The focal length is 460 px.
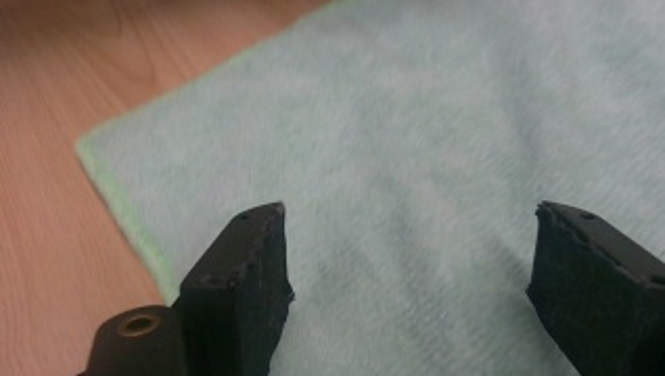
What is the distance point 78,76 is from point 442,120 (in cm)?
14.3

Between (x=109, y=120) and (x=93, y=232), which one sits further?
(x=109, y=120)

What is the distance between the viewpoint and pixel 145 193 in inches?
5.77

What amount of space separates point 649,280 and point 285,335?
7.9 cm

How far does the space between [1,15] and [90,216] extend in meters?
0.143

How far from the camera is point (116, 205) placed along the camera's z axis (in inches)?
5.72

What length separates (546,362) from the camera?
0.097 m

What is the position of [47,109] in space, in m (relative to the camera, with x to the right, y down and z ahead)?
(-0.105, -0.029, 0.179)

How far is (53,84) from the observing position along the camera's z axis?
188 mm

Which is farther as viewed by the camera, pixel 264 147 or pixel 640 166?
pixel 264 147

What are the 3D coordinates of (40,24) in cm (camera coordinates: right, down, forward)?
(-12.9, -7.3, 21.6)

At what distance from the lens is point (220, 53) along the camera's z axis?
0.602 feet

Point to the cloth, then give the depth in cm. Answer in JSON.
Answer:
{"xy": [473, 115], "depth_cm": 14.4}

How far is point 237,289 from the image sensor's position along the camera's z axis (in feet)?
0.223

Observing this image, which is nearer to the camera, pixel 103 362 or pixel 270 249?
pixel 103 362

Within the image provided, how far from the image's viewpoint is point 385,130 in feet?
0.478

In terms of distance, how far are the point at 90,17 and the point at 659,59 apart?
9.01 inches

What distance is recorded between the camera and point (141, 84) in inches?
7.07
